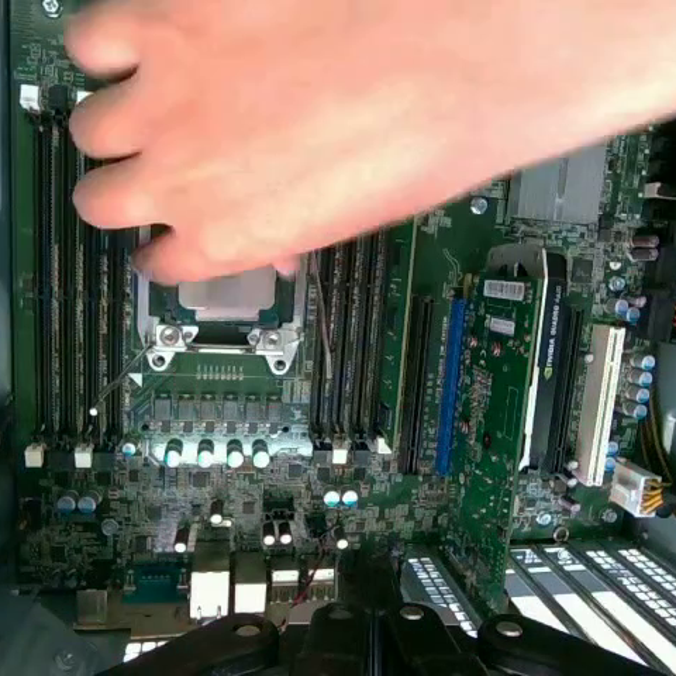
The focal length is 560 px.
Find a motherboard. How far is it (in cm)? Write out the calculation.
Pixel: (438, 387)
Opposite edges: (14, 316), (639, 310)
Apparent size = √((639 - 14)² + (316 - 310)²) = 625 px
Physical size ≈ 30.5 cm
Distance from the camera = focal length × physical size / apparent size = 560 × 30.5 / 625 = 27.3 cm
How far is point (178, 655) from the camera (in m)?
0.098
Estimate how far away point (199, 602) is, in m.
0.250
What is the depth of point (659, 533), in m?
0.307
